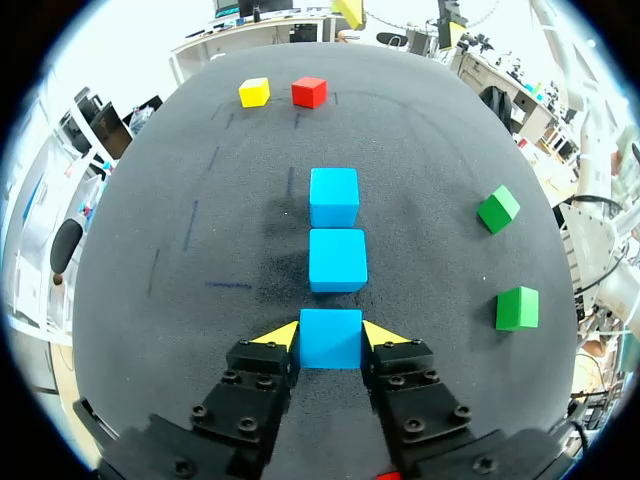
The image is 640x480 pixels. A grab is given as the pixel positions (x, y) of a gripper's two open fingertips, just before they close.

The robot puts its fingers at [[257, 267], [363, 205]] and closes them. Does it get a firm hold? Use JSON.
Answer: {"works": false, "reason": "slips"}

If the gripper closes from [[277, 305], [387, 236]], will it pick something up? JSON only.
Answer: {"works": true}

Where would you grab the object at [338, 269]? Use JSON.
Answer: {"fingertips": [[292, 267], [375, 267]]}

